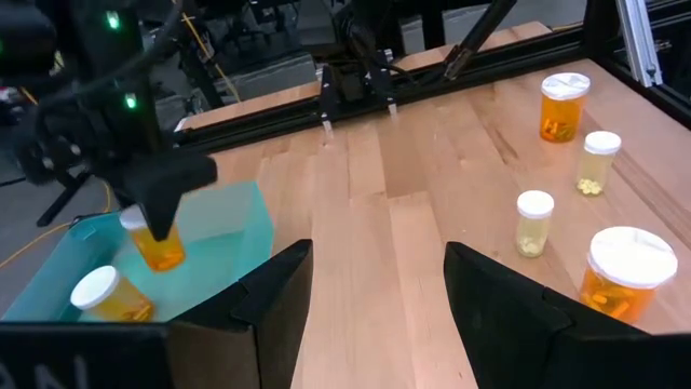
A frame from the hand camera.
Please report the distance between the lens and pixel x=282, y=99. 67.9 cm
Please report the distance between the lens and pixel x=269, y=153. 56.5 cm
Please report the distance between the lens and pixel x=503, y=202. 36.7 cm
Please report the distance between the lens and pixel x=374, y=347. 29.5 cm
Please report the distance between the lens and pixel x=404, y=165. 45.3 cm
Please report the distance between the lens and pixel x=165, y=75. 225.9 cm
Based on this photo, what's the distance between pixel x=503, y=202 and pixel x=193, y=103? 272.5 cm
